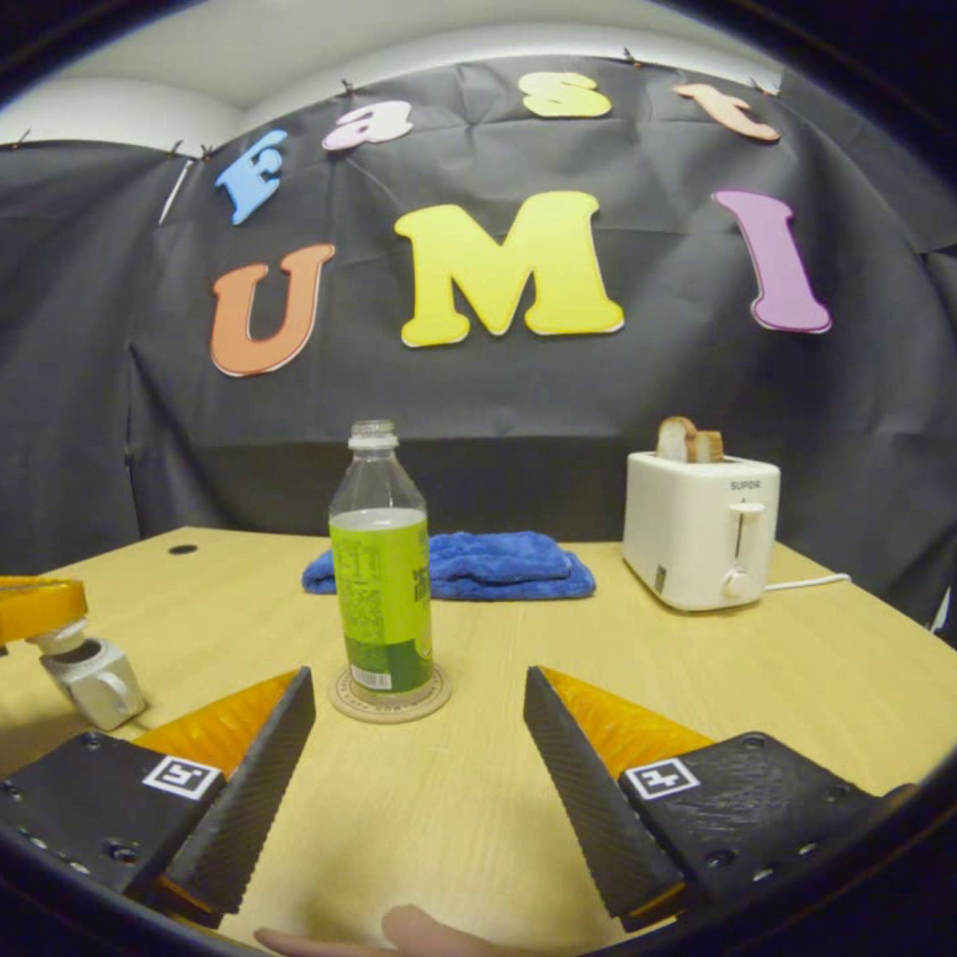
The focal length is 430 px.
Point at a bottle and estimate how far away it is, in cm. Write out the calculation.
Pixel: (376, 513)
Opposite edges: (334, 566), (427, 559)
Apparent size = sqrt((427 - 334)^2 + (566 - 559)^2) = 93 px
True size ≈ 5.6 cm
Depth = focal length * true size / apparent size = 430 * 5.6 / 93 = 25.9 cm
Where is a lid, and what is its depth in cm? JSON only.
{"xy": [371, 433], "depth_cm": 25.5}
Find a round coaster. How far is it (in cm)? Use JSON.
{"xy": [371, 713], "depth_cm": 24.8}
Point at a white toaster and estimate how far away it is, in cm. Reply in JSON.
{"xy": [702, 503], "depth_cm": 31.8}
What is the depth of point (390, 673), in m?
0.25
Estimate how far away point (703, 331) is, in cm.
46.0
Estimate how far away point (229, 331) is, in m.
0.83
